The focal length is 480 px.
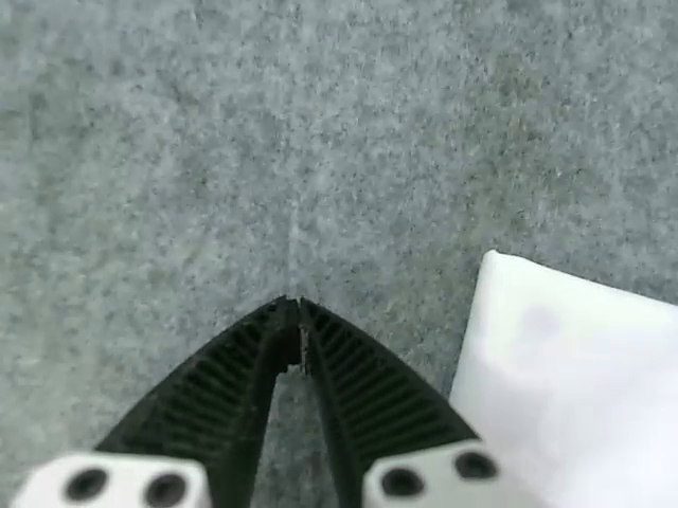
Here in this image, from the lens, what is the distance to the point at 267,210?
0.452 ft

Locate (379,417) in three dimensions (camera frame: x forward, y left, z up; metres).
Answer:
(0.093, -0.009, -0.033)

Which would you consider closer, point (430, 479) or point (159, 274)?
point (430, 479)

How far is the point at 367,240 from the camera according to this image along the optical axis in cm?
14.4

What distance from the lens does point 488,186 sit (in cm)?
15.2

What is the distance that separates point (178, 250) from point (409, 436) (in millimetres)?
79

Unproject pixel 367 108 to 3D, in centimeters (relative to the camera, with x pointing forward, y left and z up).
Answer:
(14.4, -1.0, 4.2)

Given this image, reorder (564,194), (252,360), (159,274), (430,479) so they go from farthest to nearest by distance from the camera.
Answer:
1. (564,194)
2. (159,274)
3. (252,360)
4. (430,479)

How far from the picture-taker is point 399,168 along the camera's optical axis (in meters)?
0.146

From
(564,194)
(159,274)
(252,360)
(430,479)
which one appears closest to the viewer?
(430,479)

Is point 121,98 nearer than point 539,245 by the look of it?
Yes

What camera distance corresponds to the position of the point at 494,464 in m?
0.079

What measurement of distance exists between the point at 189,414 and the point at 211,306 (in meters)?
0.046

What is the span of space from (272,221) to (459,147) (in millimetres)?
63

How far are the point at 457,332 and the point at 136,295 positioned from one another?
9.5 centimetres

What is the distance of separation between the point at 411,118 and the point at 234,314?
0.079 m

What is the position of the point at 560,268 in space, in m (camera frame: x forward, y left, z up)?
(0.157, -0.074, -0.007)

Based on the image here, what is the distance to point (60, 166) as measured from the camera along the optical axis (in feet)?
0.414

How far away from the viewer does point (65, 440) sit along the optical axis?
0.125 meters

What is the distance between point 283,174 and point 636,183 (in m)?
0.119

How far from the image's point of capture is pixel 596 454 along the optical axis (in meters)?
0.151

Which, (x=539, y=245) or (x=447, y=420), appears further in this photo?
(x=539, y=245)

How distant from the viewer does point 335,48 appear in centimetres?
14.2
